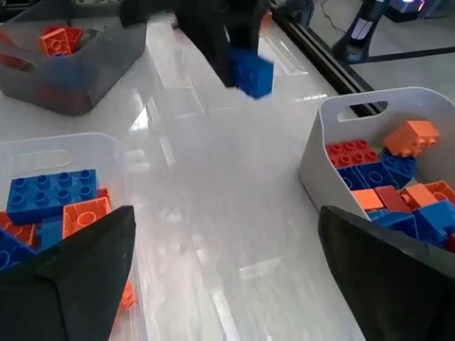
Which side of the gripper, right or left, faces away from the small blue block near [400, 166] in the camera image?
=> left
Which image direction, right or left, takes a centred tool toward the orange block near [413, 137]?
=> right
